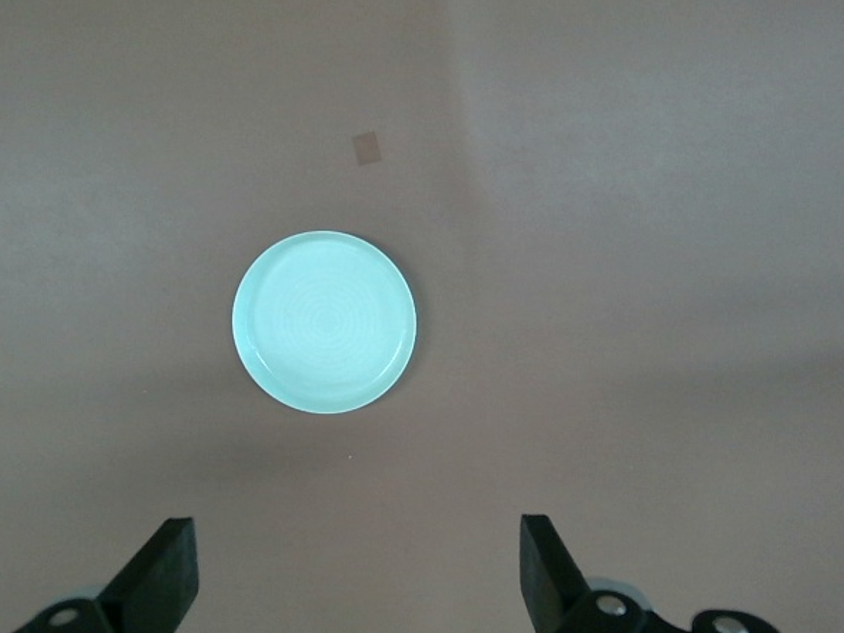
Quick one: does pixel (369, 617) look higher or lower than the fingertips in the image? Lower.
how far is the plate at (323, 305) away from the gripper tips 0.408 m.
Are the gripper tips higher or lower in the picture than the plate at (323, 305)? Lower.
